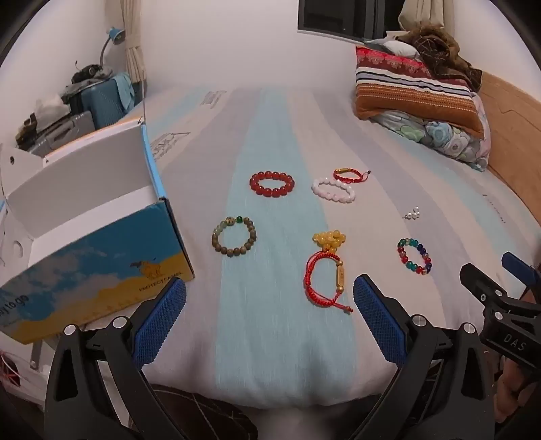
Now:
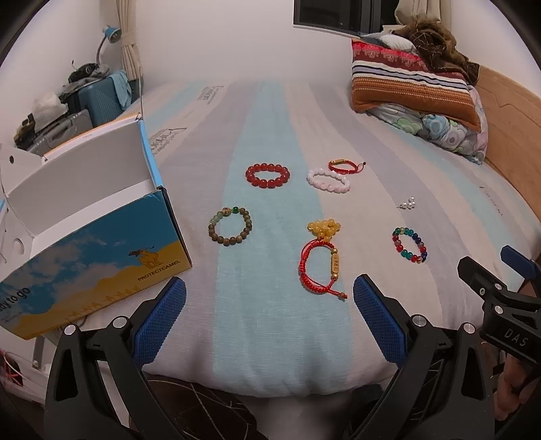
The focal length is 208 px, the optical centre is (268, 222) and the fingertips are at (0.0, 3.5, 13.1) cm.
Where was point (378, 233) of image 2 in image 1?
[383, 244]
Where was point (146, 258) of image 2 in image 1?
[148, 269]
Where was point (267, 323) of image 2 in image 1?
[271, 336]
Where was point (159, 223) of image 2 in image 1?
[161, 235]
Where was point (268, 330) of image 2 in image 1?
[271, 344]
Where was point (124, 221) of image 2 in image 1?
[125, 233]
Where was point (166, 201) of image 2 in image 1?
[169, 213]
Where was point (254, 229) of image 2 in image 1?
[259, 240]
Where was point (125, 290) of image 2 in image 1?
[126, 300]
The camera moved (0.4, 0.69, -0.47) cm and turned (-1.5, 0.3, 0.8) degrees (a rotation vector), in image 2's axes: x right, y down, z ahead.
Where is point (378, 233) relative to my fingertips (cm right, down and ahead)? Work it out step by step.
In image 1: (383, 244)
Lens distortion: too large to triangulate
Estimated depth ≈ 27.6 cm
Right of the camera ≈ 16.1 cm
Down from the camera ≈ 1.5 cm
From the fingertips = (right, down, depth) - fingertips = (16.1, 1.5, 27.6) - (0.0, 3.5, 13.1) = (16.1, -2.0, 14.5) cm
Would closing now pinch that exact spot? no
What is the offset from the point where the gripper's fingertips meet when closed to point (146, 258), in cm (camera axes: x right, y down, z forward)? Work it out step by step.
In image 1: (148, 269)
Lens distortion: too large to triangulate
Estimated depth ≈ 17.7 cm
Right of the camera ≈ -12.0 cm
Down from the camera ≈ 3.5 cm
From the fingertips = (right, down, depth) - fingertips = (-12.0, 3.5, 17.7) - (0.0, 3.5, 13.1) = (-12.0, 0.0, 4.6) cm
Would closing now pinch that exact spot? no
